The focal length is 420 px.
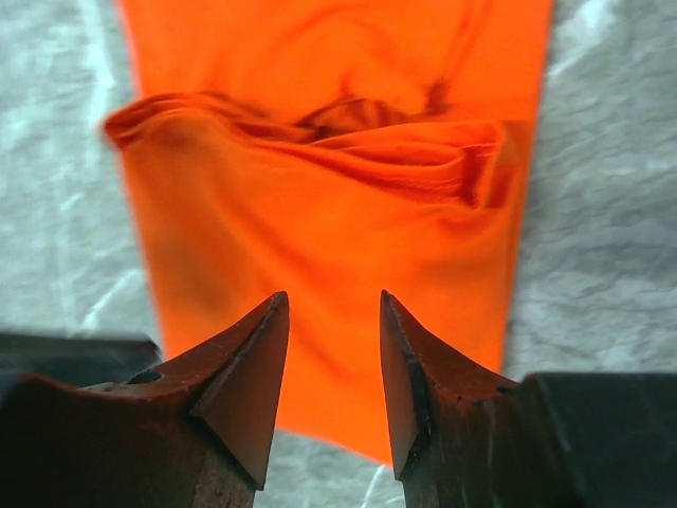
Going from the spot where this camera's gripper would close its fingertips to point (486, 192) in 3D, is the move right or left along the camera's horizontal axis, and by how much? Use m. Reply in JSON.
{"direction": "right", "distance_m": 0.061}

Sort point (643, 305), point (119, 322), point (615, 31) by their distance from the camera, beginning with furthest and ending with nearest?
point (119, 322), point (643, 305), point (615, 31)

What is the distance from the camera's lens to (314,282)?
0.687 ft

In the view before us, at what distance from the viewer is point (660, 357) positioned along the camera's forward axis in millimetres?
175

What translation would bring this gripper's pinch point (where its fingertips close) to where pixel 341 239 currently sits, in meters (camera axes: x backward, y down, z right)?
(-0.052, -0.024, 0.002)

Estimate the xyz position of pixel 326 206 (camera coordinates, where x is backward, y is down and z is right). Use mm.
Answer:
(-197, -21, -10)

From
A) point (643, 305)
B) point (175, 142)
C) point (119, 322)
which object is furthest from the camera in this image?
point (119, 322)

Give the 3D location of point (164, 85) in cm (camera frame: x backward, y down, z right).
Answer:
(-23.3, -9.4, -10.3)

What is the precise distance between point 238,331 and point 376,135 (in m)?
0.11

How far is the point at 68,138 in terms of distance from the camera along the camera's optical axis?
0.943 feet

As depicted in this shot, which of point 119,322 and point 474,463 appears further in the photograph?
point 119,322

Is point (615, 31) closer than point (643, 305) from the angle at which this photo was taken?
Yes

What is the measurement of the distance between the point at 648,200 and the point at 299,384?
7.27 inches

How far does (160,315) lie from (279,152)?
5.86 inches

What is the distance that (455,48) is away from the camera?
6.70 inches

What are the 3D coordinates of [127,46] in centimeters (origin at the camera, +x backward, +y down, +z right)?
(-24.3, -12.2, -13.0)

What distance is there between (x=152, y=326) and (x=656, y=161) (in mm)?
316

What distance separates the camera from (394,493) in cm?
25.9

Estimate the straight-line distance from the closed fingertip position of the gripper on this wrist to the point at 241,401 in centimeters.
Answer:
6.5

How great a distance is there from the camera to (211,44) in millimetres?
212

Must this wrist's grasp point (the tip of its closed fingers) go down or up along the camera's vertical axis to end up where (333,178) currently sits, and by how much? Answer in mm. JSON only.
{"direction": "up", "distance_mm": 51}

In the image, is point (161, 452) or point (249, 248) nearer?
point (161, 452)

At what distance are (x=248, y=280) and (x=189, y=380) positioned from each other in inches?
6.15

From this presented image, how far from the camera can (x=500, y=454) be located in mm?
41

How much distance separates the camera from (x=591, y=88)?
0.520 feet

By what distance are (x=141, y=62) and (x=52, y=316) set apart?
25.0 centimetres

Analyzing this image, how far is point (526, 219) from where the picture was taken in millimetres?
182
